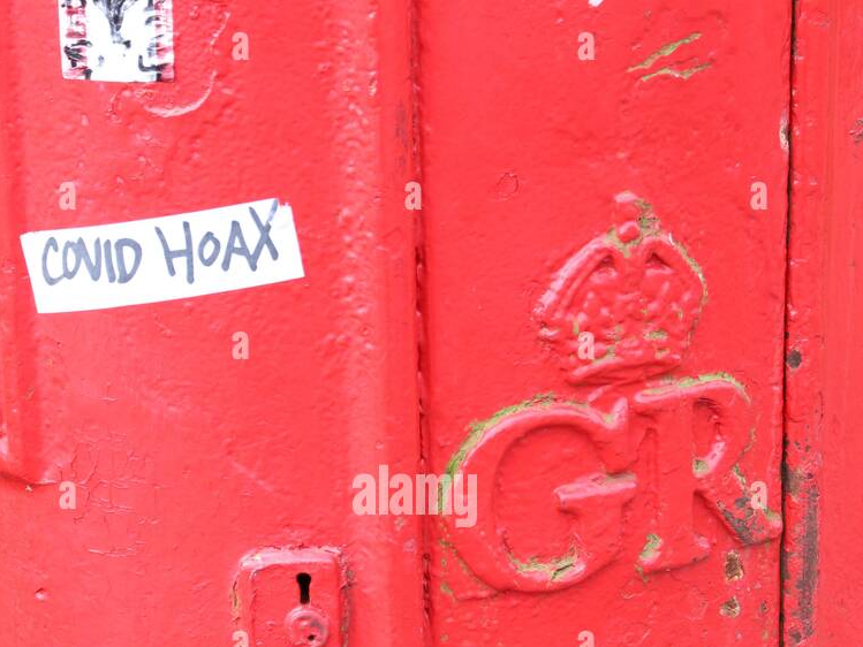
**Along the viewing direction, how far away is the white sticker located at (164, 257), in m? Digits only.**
1.24

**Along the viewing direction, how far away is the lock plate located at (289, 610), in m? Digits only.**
1.28

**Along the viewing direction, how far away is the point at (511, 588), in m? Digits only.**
1.30

